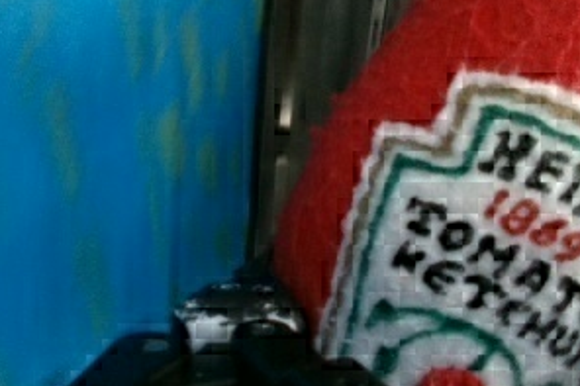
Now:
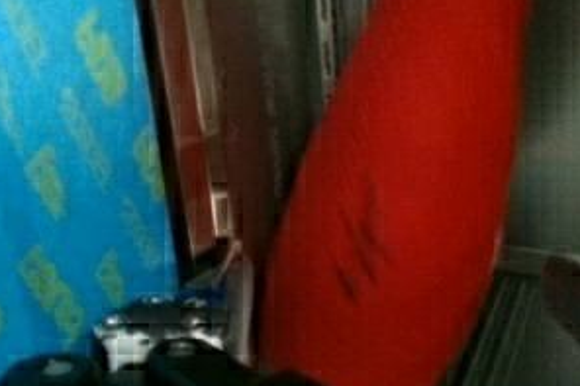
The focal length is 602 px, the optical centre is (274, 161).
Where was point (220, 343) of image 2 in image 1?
on the gripper
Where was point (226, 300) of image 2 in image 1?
on the gripper
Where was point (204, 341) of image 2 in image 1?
on the gripper
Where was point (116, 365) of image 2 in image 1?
on the gripper
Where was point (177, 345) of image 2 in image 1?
on the gripper
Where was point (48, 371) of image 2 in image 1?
on the gripper
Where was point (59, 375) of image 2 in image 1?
on the gripper
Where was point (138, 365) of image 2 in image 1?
on the gripper
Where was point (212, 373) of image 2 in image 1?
on the gripper
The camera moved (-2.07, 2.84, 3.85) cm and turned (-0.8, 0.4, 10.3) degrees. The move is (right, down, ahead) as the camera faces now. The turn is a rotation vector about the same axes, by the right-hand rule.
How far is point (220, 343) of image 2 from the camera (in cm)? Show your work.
Match in image 1: it moves with the camera, so can't triangulate
Estimated depth ≈ 11.1 cm
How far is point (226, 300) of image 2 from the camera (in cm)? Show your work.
Match in image 1: it moves with the camera, so can't triangulate
Estimated depth ≈ 12.5 cm
